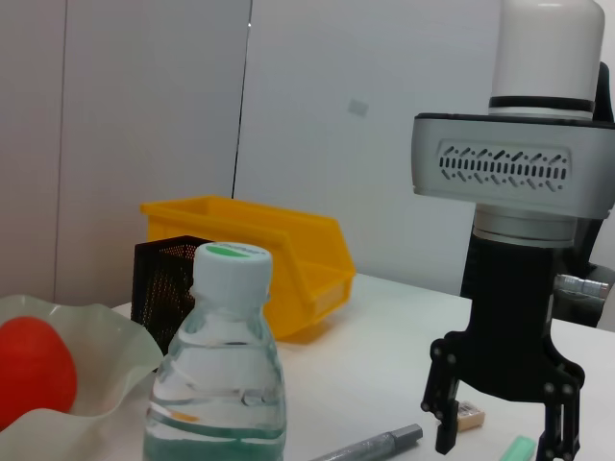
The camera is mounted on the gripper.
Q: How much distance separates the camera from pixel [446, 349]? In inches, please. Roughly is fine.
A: 13 in
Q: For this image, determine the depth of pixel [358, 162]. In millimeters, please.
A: 934 mm
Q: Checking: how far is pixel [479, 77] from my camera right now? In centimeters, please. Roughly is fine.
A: 86 cm
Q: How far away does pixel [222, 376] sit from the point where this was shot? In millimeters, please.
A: 226 mm
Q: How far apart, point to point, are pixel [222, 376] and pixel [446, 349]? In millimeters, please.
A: 157 mm
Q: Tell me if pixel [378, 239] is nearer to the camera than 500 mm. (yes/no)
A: No
